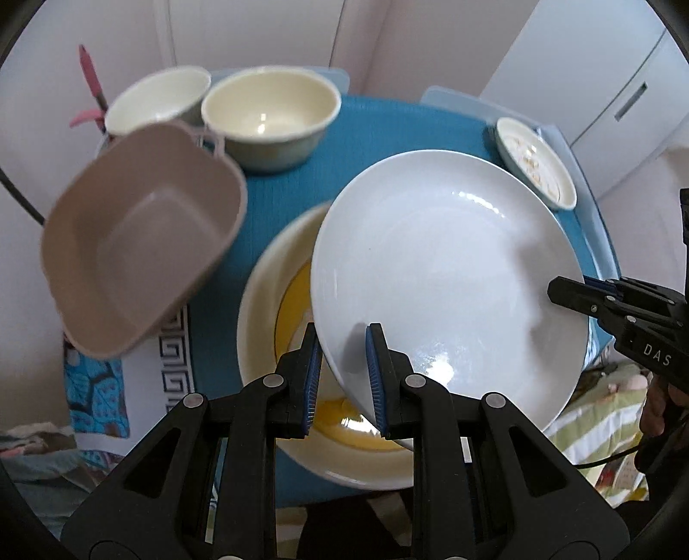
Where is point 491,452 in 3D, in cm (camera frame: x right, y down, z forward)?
(3.6, 4.5, 4.6)

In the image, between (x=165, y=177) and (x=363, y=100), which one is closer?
(x=165, y=177)

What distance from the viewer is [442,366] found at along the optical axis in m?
0.112

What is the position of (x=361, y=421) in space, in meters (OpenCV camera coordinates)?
(0.010, 0.094, 0.146)

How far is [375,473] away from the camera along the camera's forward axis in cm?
12.7

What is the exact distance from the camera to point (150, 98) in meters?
0.164

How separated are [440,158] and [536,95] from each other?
0.571 metres

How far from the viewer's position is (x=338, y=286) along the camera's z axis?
4.32 inches

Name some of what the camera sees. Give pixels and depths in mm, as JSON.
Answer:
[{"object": "yellow-centred plate", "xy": [275, 310], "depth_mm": 157}]

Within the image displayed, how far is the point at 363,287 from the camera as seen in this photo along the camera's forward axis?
0.116 metres

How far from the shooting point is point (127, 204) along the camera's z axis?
0.147m

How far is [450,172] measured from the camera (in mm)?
126

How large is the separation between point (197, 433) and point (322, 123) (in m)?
0.186

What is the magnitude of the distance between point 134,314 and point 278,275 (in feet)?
0.355

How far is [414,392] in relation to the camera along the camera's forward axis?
0.212 ft

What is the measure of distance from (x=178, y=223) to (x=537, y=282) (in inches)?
9.58

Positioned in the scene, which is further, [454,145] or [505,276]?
[454,145]

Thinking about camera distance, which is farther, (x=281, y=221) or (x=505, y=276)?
(x=281, y=221)
